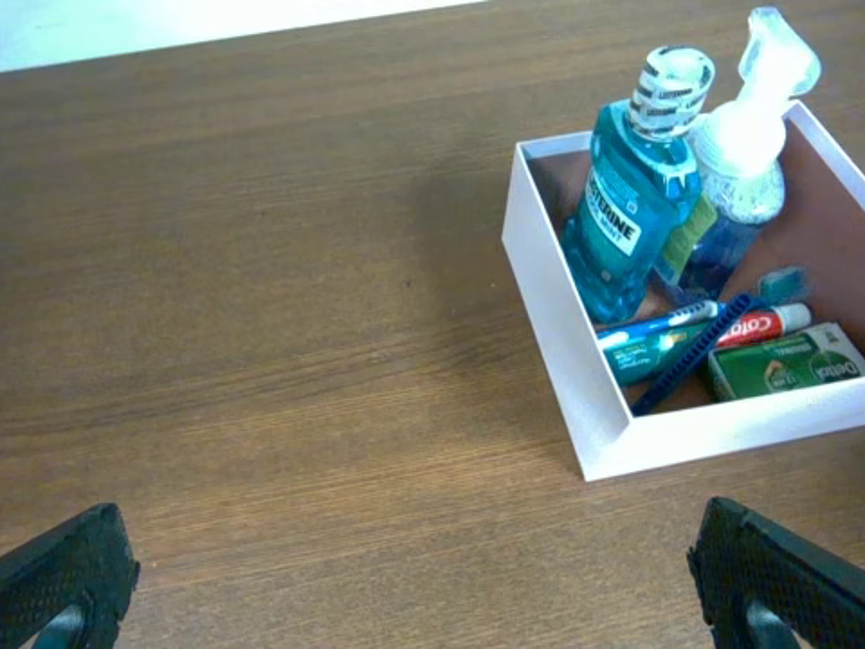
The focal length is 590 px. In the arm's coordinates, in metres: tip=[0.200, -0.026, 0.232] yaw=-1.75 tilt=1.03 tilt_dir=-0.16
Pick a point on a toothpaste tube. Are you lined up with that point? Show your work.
Toothpaste tube: at (642, 357)
Where the gripper would land if it went straight down: (430, 645)
Offset right in the image ≈ 0.135 m
Offset up in the image ≈ 0.161 m
Image right, in the arm's axes = (cos(yaw), sin(yaw)) = (cos(-1.75), sin(-1.75)) = (-0.178, -0.984)
Image up, in the arm's axes = (-sin(yaw), cos(yaw)) = (0.984, -0.178)
Move = offset right · image right + offset up · image up = 0.135 · (-0.178, -0.984) + 0.161 · (0.984, -0.178) = (0.134, -0.161) m
Target = tip + move = (0.200, -0.026) + (0.134, -0.161) = (0.334, -0.187) m
Distance to move = √(0.134² + (-0.161)²) = 0.209 m
Lined up (within 0.02 m)? 0.209 ≥ 0.02, so no
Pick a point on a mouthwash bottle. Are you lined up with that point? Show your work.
Mouthwash bottle: at (642, 190)
Where the gripper would land if it went straight down: (430, 645)
Offset right in the image ≈ 0.110 m
Offset up in the image ≈ 0.199 m
Image right, in the arm's axes = (cos(yaw), sin(yaw)) = (cos(-1.75), sin(-1.75)) = (-0.178, -0.984)
Image up, in the arm's axes = (-sin(yaw), cos(yaw)) = (0.984, -0.178)
Move = offset right · image right + offset up · image up = 0.110 · (-0.178, -0.984) + 0.199 · (0.984, -0.178) = (0.176, -0.144) m
Target = tip + move = (0.200, -0.026) + (0.176, -0.144) = (0.376, -0.170) m
Distance to move = √(0.176² + (-0.144)²) = 0.227 m
Lined up (within 0.02 m)? 0.227 ≥ 0.02, so no
